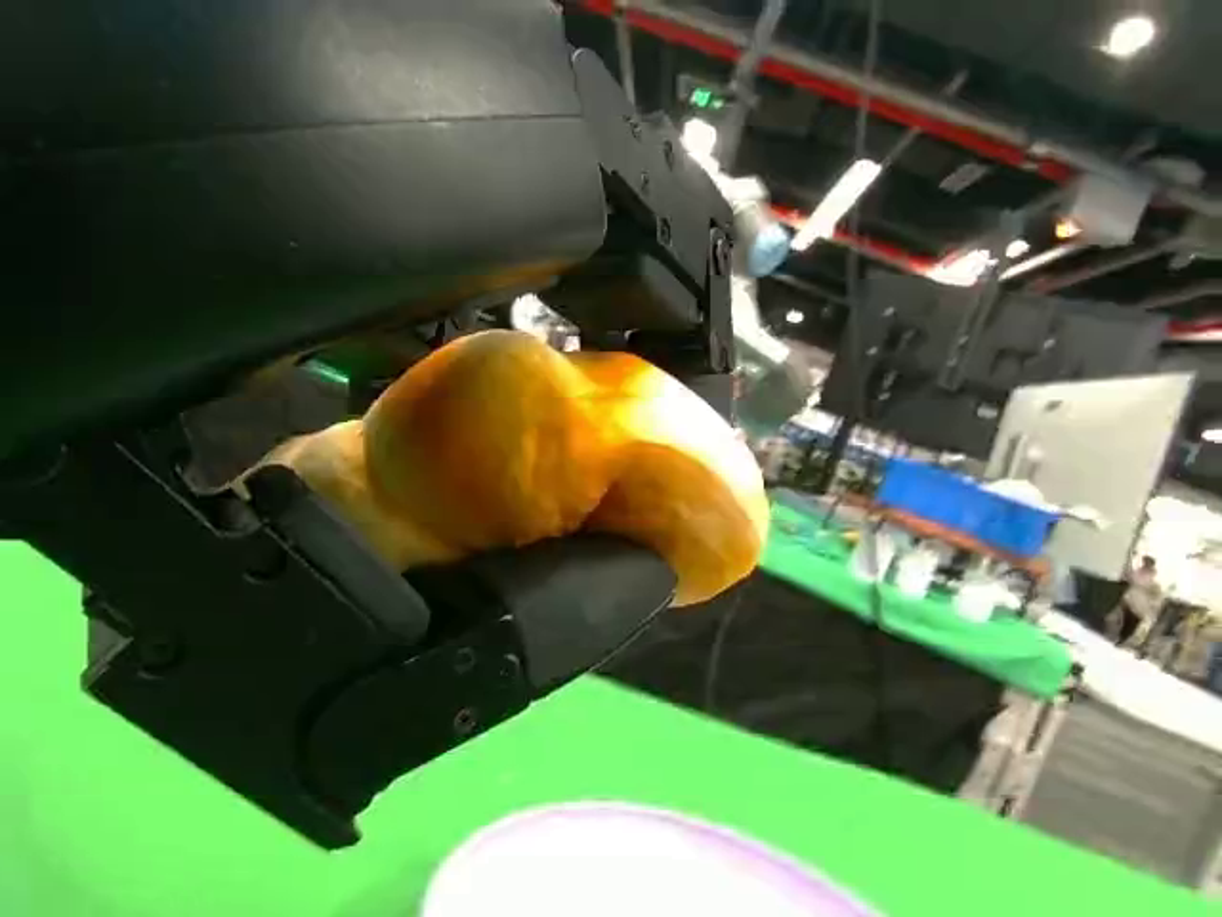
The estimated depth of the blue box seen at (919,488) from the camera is 108 centimetres.
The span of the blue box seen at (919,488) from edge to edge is 7 centimetres.
